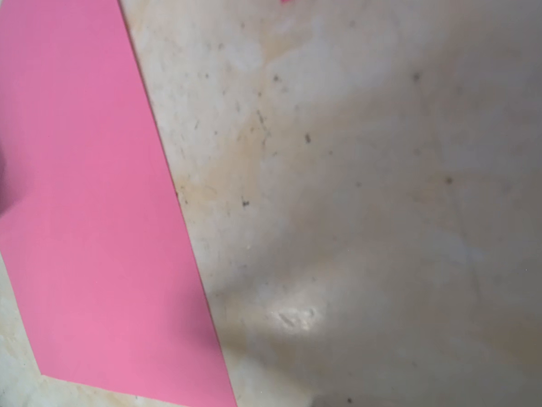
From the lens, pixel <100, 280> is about 12.6 cm away.
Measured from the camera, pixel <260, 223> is 8.7 cm away.
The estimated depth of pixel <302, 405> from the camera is 8.9 cm.
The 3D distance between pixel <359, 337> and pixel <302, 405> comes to 2.9 cm.
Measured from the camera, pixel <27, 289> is 16.6 cm away.
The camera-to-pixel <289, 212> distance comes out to 8.3 cm.
